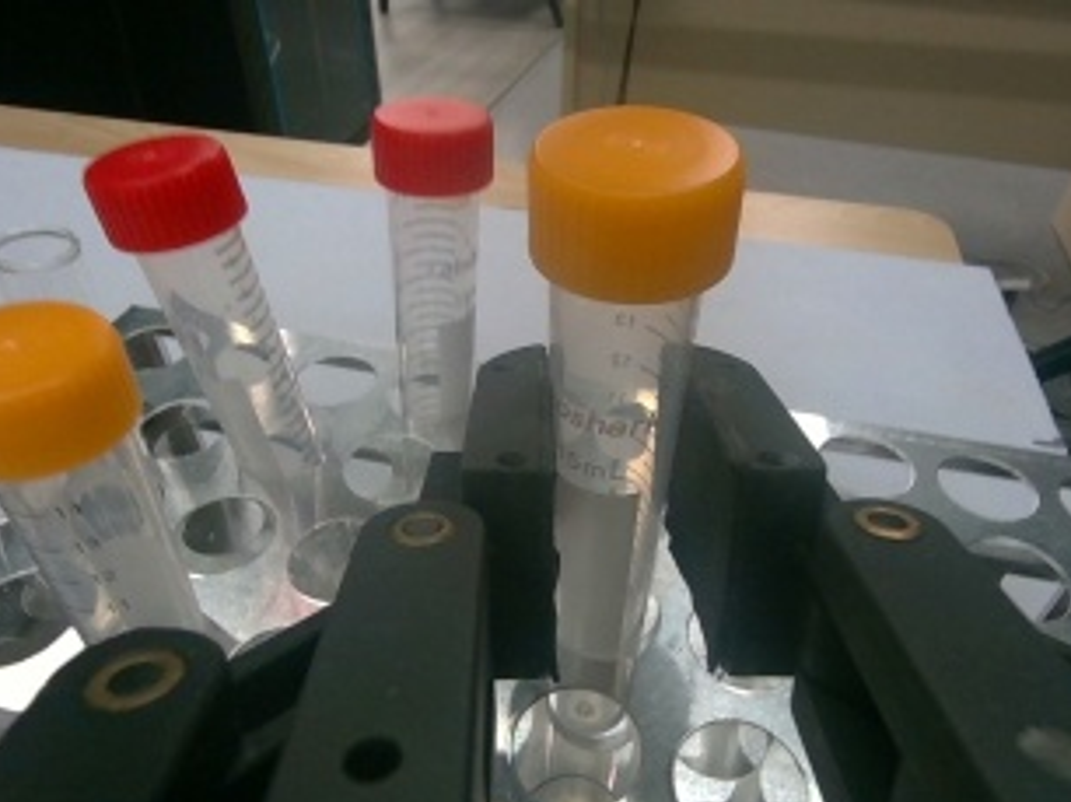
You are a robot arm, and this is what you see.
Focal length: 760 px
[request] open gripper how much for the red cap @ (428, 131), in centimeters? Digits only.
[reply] 2.0
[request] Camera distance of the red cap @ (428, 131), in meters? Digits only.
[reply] 0.125
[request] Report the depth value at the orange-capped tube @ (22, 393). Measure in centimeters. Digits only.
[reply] 7.9
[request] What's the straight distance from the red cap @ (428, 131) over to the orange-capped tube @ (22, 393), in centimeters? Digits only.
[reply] 7.3
